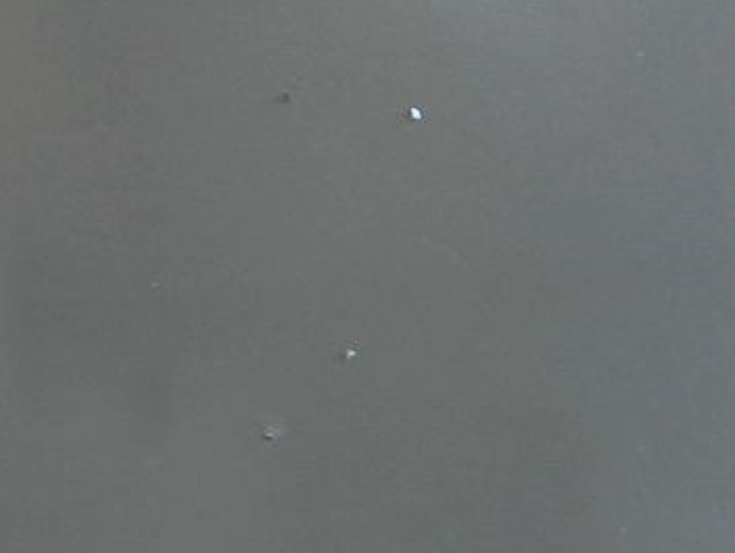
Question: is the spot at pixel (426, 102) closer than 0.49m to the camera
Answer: Yes

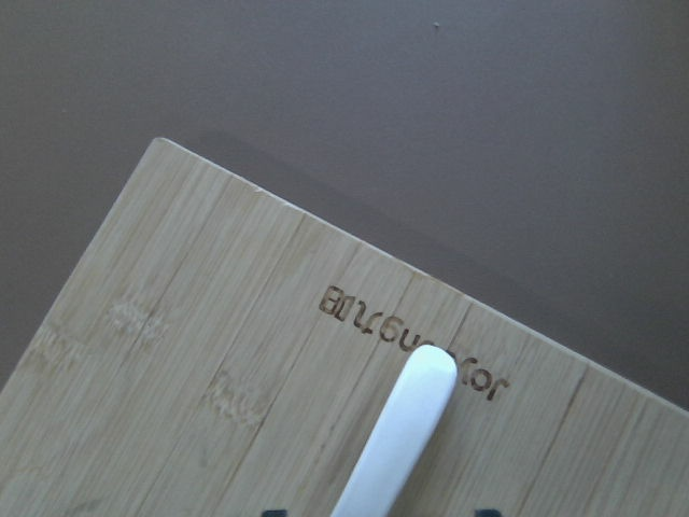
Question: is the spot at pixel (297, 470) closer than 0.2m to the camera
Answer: Yes

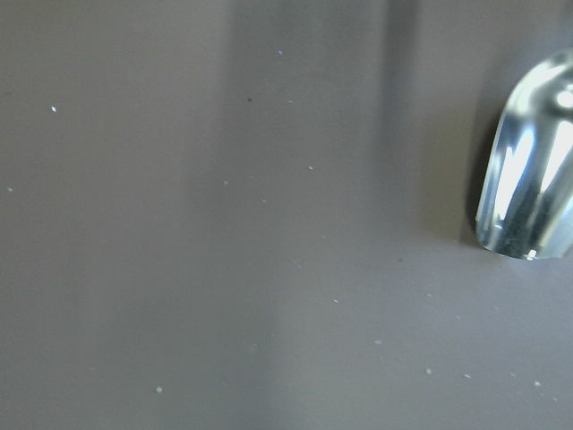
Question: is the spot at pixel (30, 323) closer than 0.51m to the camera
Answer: Yes

